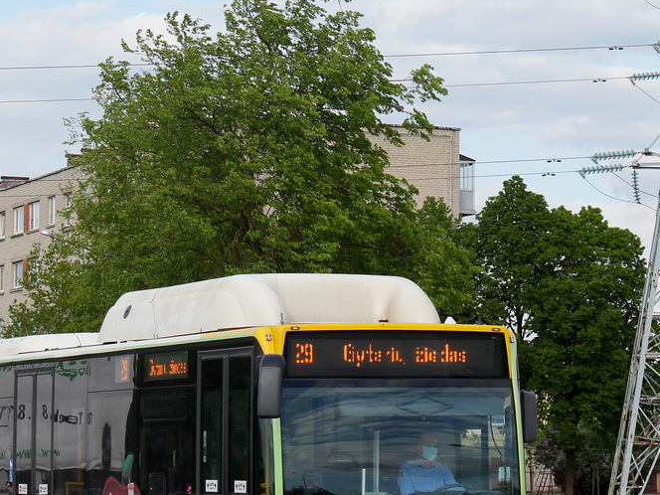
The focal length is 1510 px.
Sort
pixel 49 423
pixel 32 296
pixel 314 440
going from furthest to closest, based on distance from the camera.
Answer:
pixel 32 296 → pixel 49 423 → pixel 314 440

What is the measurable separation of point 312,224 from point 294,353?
82.4 ft

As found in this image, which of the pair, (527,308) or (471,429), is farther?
(527,308)

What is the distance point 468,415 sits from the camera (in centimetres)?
1331

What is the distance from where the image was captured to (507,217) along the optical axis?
69086 mm

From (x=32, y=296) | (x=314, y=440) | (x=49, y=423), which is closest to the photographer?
(x=314, y=440)

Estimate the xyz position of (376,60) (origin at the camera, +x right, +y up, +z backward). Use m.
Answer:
(1.22, 4.99, -40.56)

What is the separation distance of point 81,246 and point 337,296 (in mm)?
28757

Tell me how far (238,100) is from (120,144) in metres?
3.27

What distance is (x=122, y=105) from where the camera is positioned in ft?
130

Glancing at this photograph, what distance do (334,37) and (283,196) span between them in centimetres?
511

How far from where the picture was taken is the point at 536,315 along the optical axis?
6678 centimetres

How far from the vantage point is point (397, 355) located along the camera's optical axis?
1333 cm

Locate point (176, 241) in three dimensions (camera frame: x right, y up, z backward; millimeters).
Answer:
(-3765, 162, -36843)

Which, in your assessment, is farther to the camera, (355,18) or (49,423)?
(355,18)

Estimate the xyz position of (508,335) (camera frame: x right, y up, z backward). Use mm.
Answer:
(1617, -800, -13773)

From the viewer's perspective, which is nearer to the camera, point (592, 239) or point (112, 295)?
point (112, 295)

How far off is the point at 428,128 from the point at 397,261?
402 centimetres

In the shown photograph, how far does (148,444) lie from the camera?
14660 millimetres

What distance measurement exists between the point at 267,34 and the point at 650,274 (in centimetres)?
1391

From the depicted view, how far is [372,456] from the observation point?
12860 mm

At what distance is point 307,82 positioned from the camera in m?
39.6

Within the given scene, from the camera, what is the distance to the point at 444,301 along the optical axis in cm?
4054
